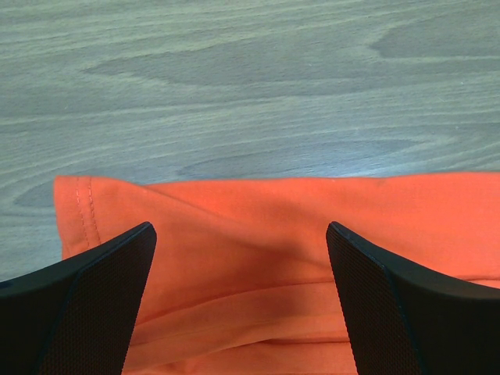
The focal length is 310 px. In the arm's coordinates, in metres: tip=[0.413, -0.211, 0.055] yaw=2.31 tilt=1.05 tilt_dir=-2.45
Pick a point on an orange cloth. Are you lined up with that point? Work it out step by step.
Orange cloth: pixel (240, 300)
Where the gripper would land, going straight down: (237, 231)
Gap right in the picture ≈ 0.003 m
Gap up in the picture ≈ -0.038 m
Picture right, in the arm's axes = (cos(yaw), sin(yaw)) = (cos(2.31), sin(2.31)) = (-0.674, 0.739)
Picture up, in the arm's axes = (-sin(yaw), cos(yaw)) = (-0.739, -0.674)
Move = gap right × picture right + gap up × picture up = 0.003 × (-0.674, 0.739) + (-0.038) × (-0.739, -0.674) = (0.026, 0.028) m
Target = tip + move = (0.413, -0.211) + (0.026, 0.028) = (0.439, -0.183) m
Length of the move = √(0.026² + 0.028²) = 0.038 m
Lined up (within 0.02 m)? 0.038 ≥ 0.02, so no
